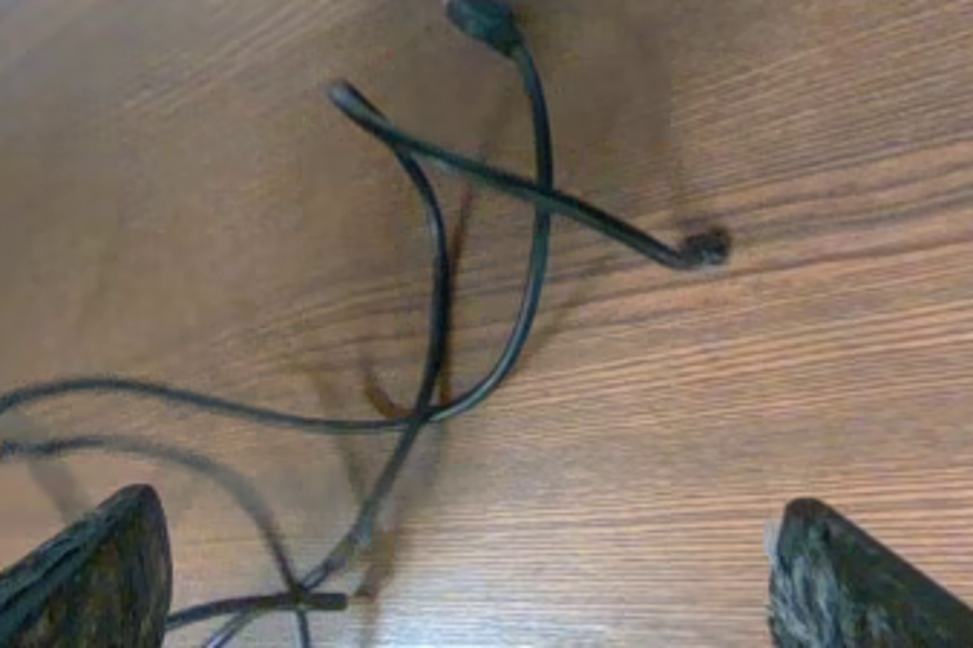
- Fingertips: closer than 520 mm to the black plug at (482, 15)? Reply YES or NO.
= YES
